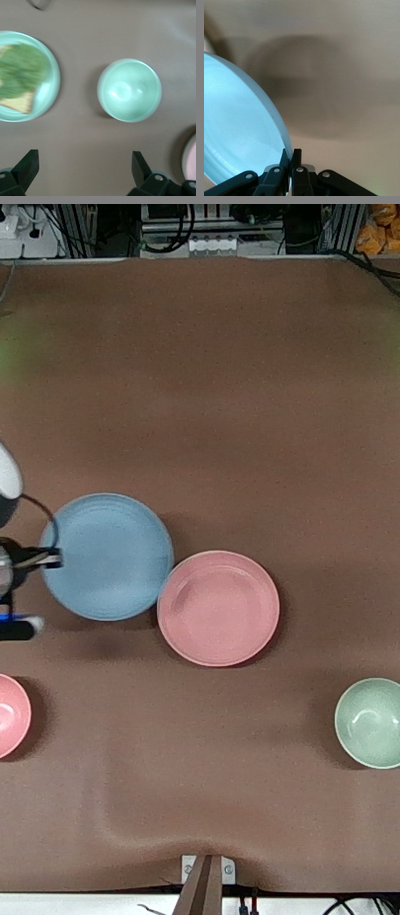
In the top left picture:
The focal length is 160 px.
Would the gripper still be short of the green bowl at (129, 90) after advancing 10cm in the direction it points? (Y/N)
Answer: Y.
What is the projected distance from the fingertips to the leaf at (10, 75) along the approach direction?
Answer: Approx. 19.4cm.
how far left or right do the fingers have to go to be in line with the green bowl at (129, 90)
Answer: 9.3cm to the right.
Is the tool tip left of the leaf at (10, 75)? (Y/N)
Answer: N.
